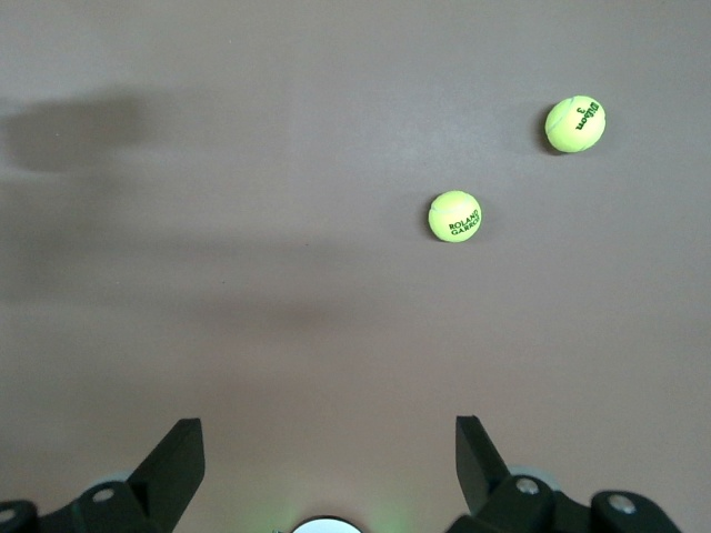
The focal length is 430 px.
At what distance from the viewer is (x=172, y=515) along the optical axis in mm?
123

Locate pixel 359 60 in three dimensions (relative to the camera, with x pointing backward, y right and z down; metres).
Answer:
(-0.572, 0.002, -0.278)

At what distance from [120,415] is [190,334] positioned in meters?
0.188

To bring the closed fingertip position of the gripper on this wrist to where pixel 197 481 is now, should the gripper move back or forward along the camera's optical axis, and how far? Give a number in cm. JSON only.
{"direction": "back", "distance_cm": 1.8}

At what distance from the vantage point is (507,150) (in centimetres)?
59.0

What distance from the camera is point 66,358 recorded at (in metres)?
0.667

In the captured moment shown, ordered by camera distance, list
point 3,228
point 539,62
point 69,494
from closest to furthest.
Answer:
point 539,62, point 3,228, point 69,494

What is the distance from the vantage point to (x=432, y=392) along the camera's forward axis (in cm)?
66.1

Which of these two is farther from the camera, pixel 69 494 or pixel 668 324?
pixel 69 494

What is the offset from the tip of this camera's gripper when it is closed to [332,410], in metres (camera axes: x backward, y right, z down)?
(-0.507, -0.029, 0.162)

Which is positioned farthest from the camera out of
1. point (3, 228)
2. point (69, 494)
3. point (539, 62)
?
point (69, 494)

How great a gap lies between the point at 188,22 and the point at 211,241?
295 millimetres

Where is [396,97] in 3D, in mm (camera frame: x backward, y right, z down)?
(-580, 52, -232)

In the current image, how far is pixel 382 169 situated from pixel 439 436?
42.1cm

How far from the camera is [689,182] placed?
59.0cm

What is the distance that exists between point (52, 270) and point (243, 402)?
0.349 m

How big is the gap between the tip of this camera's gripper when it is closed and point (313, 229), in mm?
471

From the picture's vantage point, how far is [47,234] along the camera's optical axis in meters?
0.629

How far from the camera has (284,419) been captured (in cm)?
67.6

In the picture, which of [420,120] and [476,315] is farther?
[476,315]

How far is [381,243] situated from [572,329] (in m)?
0.312

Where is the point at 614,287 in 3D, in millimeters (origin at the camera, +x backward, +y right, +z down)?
(-621, 374, 27)

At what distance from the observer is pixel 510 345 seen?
643 millimetres

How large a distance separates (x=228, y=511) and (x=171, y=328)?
328mm

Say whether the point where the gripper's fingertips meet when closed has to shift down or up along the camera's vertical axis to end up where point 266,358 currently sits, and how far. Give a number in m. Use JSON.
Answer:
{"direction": "down", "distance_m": 0.078}

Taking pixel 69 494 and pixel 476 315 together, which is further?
pixel 69 494

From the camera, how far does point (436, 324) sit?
0.640m
